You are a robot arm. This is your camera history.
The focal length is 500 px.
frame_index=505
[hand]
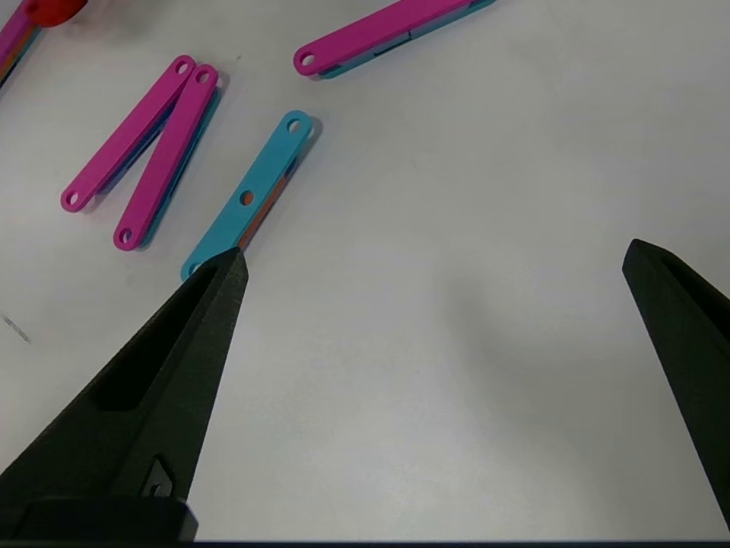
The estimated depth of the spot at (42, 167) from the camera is 37.1 centimeters.
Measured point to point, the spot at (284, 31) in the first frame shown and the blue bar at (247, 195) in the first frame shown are 11.9 centimeters apart.
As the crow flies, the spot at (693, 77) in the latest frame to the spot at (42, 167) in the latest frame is 41.7 centimeters.
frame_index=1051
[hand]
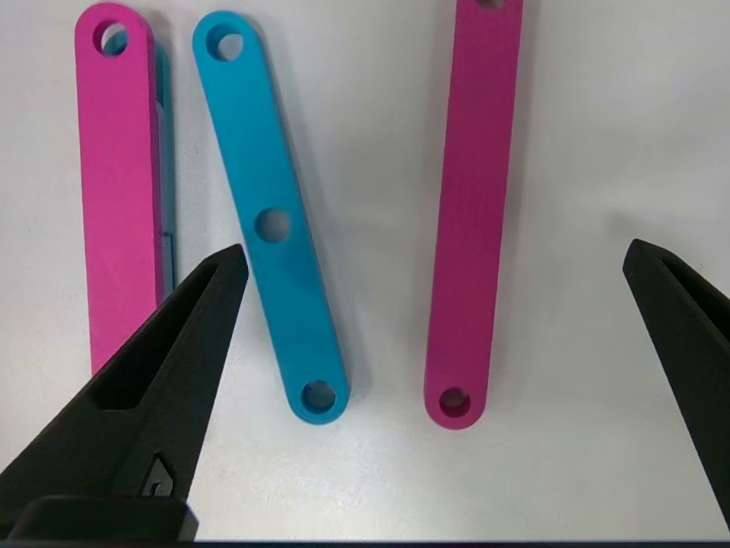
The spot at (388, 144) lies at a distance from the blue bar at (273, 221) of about 3.9 centimeters.
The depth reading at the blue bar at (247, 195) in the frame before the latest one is 29.3 centimeters.
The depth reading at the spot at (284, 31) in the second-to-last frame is 32.8 centimeters.
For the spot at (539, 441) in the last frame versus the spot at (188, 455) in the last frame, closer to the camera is the spot at (188, 455) in the last frame.
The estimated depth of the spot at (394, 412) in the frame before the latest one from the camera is 24.0 centimeters.
